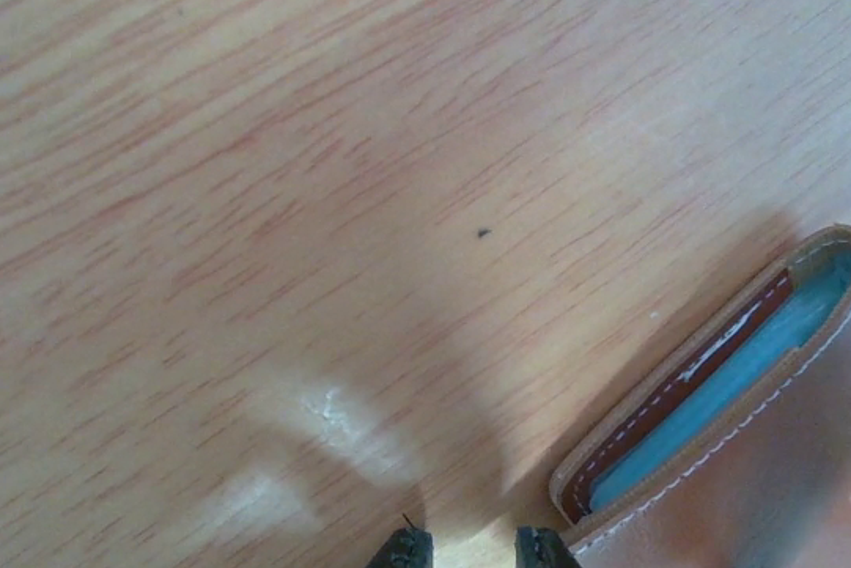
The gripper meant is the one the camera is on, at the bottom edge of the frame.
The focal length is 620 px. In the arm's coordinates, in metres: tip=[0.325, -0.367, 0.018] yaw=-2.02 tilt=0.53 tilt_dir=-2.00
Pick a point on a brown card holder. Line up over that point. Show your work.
Brown card holder: at (777, 501)
Spot straight below the gripper: (456, 537)
Offset right in the picture ≈ 0.058 m
Offset up in the picture ≈ -0.003 m
Picture right, in the arm's axes = (cos(yaw), sin(yaw)) = (cos(-2.02), sin(-2.02)) = (-0.434, -0.901)
Picture up, in the arm's axes = (-sin(yaw), cos(yaw)) = (0.901, -0.434)
Move = offset right × picture right + offset up × picture up = 0.058 × (-0.434, -0.901) + (-0.003) × (0.901, -0.434) = (-0.028, -0.051) m
New position = tip + move = (0.325, -0.367) + (-0.028, -0.051) = (0.297, -0.418) m
Length of the move = √((-0.028)² + (-0.051)²) = 0.058 m
Lined up already (within 0.02 m)? 0.058 ≥ 0.02, so no
